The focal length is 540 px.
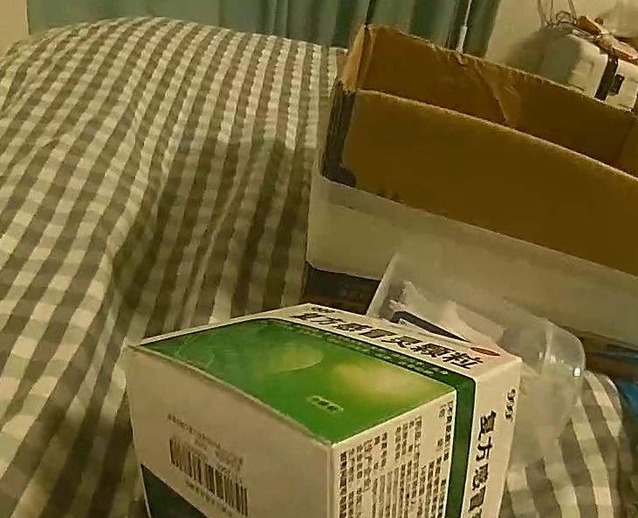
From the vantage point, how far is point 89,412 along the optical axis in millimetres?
191

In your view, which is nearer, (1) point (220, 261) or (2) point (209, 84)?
(1) point (220, 261)

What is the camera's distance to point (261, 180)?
0.355 m

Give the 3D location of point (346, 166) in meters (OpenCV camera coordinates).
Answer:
(0.011, -0.038, 0.218)

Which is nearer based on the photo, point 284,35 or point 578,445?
point 578,445

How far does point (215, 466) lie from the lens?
116mm

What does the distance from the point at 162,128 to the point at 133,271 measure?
0.165 meters

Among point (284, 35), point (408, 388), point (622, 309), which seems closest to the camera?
point (408, 388)

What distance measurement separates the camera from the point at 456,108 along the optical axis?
1.241 ft

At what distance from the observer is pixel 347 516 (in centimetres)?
9.4

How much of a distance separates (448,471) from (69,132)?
31.3 centimetres

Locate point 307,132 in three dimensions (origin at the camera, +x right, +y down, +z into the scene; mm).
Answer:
(-9, -107, 440)

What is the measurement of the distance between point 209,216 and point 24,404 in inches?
7.27

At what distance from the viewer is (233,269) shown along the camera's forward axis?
0.277 m

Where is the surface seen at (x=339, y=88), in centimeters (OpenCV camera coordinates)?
(0.8, -6.9, 20.7)

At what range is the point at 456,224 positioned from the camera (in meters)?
0.223

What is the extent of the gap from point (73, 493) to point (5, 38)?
2.050 ft

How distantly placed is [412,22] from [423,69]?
2070mm

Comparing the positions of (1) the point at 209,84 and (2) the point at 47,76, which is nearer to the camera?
(2) the point at 47,76

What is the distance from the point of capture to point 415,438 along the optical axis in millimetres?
105

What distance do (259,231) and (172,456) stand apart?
193 mm

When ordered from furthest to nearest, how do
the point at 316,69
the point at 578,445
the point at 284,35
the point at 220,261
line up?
the point at 284,35 > the point at 316,69 > the point at 220,261 > the point at 578,445

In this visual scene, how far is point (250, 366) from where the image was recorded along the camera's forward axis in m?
0.122
